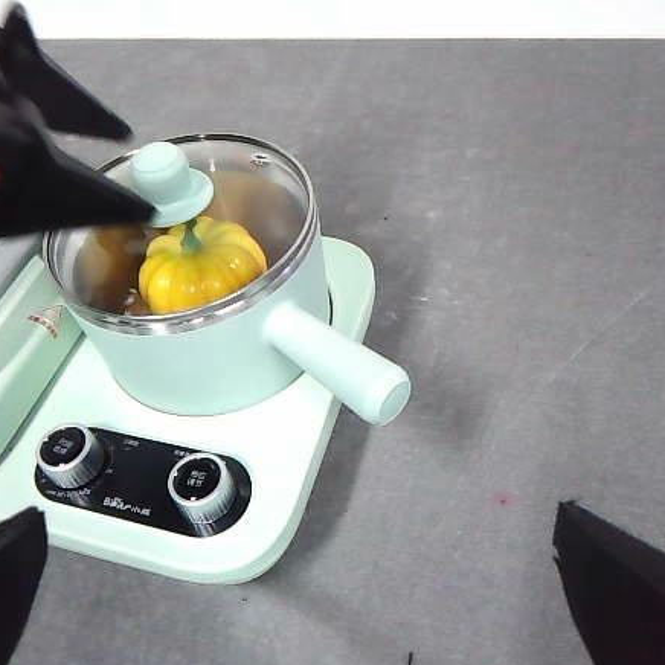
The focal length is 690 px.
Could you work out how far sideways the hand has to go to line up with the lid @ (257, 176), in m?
left by 0.026 metres
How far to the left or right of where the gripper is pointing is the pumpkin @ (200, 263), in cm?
left by 6.1 centimetres
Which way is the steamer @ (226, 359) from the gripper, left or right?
left
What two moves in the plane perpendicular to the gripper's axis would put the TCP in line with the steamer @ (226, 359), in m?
left by 0.040 metres; down by 0.062 metres
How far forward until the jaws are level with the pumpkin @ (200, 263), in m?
0.313 metres
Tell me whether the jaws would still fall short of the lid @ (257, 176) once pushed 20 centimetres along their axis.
yes
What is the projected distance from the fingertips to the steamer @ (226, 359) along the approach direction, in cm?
25.0 centimetres
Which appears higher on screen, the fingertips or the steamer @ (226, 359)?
the steamer @ (226, 359)
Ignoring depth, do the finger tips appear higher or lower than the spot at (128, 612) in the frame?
higher
